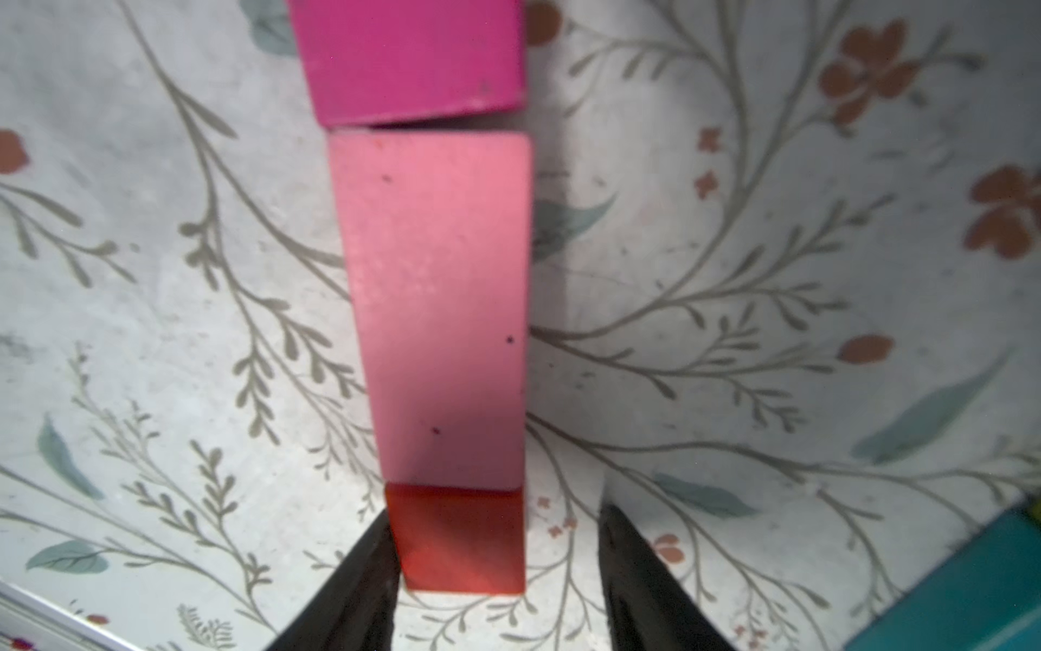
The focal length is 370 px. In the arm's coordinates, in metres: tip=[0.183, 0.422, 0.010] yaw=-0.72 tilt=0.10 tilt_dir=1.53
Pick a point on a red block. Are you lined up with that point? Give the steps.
Red block: pixel (457, 530)
Spot straight below the gripper: (506, 526)
Error right in the image ≈ -0.010 m
Error up in the image ≈ 0.014 m
Image right, in the arm's axes = (cos(yaw), sin(yaw)) = (cos(-0.72), sin(-0.72)) = (0.752, -0.659)
Image up, in the arm's axes = (-sin(yaw), cos(yaw)) = (0.659, 0.752)
Move = error right × image right + error up × image up = -0.010 × (0.752, -0.659) + 0.014 × (0.659, 0.752) = (0.002, 0.017) m
Target = tip + move = (0.183, 0.422) + (0.002, 0.017) = (0.185, 0.439) m
Distance to move = √(0.002² + 0.017²) = 0.017 m
Lined up (within 0.02 m)? 0.017 < 0.02, so yes
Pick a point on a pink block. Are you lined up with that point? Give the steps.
Pink block: pixel (442, 381)
Spot straight below the gripper: (506, 526)
Error right in the image ≈ -0.010 m
Error up in the image ≈ 0.050 m
Image right, in the arm's axes = (cos(yaw), sin(yaw)) = (cos(-0.72), sin(-0.72)) = (0.752, -0.659)
Image up, in the arm's axes = (-sin(yaw), cos(yaw)) = (0.659, 0.752)
Move = error right × image right + error up × image up = -0.010 × (0.752, -0.659) + 0.050 × (0.659, 0.752) = (0.025, 0.044) m
Target = tip + move = (0.183, 0.422) + (0.025, 0.044) = (0.208, 0.466) m
Distance to move = √(0.025² + 0.044²) = 0.051 m
Lined up (within 0.02 m)? 0.051 ≥ 0.02, so no
